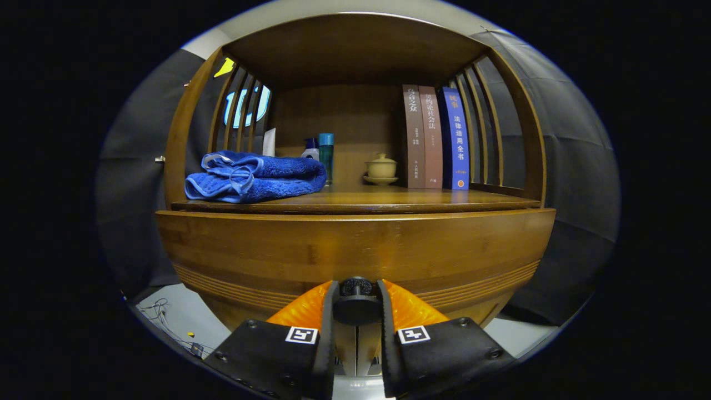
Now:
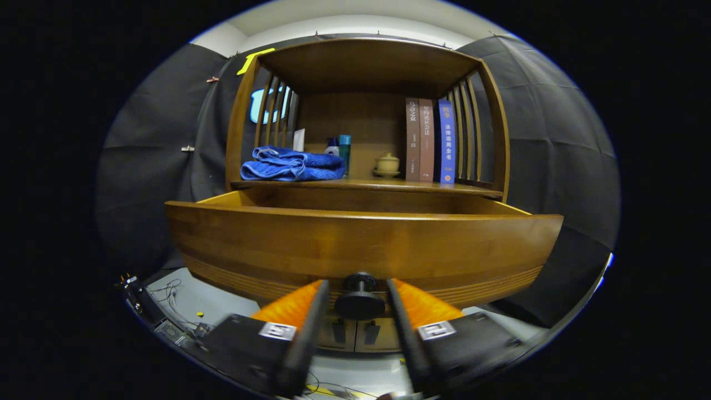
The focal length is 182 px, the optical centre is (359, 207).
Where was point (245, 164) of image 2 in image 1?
[189, 178]
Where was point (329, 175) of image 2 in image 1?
[301, 189]
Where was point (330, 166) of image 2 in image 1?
[303, 175]
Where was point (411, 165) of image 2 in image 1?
[415, 168]
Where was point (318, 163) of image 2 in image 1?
[283, 170]
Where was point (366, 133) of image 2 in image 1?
[353, 131]
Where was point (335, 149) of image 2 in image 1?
[314, 151]
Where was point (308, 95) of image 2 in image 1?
[282, 91]
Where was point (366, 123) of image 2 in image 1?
[352, 119]
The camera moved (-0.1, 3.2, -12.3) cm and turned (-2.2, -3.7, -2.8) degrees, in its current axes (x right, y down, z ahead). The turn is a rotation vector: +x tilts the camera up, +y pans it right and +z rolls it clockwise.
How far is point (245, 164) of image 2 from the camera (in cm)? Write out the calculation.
Match in image 1: (189, 178)
Lens distortion: too large to triangulate
Depth ≈ 30.8 cm
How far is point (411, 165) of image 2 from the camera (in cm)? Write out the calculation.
Match in image 1: (415, 168)
Lens distortion: too large to triangulate
Depth ≈ 45.0 cm
